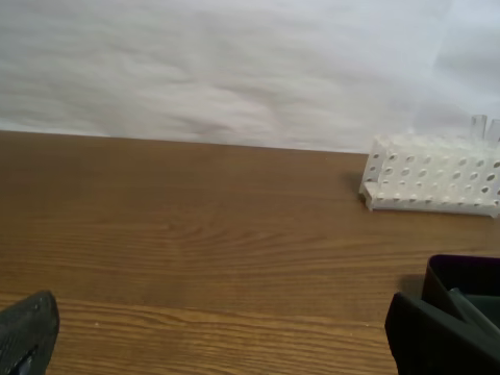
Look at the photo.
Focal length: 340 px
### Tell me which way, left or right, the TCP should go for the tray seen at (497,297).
Right for the tray.

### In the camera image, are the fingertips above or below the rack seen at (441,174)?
The fingertips appear below the rack seen at (441,174) in the camera image.

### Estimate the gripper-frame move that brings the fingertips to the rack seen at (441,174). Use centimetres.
It's 26.6 cm right, 10.5 cm down and 34.5 cm forward.

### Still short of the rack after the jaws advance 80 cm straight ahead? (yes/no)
No.

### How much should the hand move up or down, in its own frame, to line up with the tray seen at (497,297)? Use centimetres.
Shift 16.9 cm down.

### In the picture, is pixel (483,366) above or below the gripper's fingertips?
Pixel (483,366) appears below the gripper's fingertips in the picture.

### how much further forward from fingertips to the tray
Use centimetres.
Estimated 19.4 cm.

